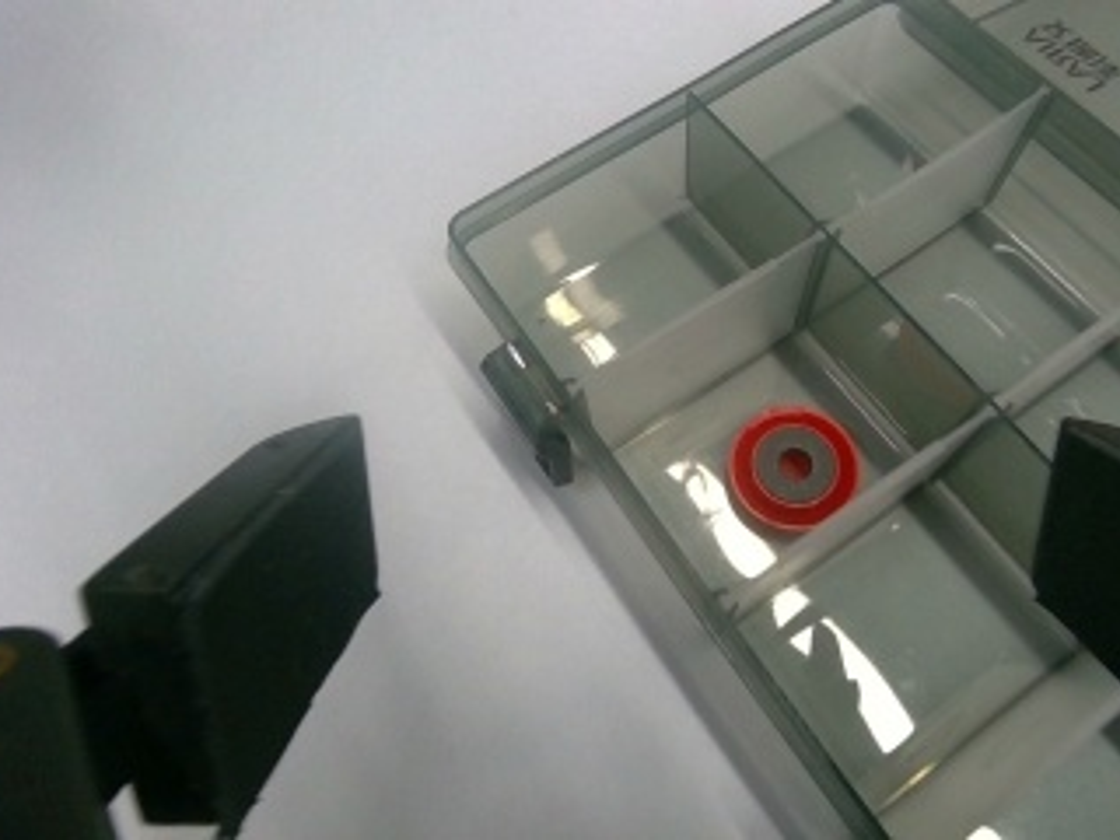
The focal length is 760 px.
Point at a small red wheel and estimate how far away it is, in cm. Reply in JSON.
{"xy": [796, 463], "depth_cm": 17.4}
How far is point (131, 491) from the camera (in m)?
0.186
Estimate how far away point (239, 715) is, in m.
0.065
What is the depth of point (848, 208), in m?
0.205
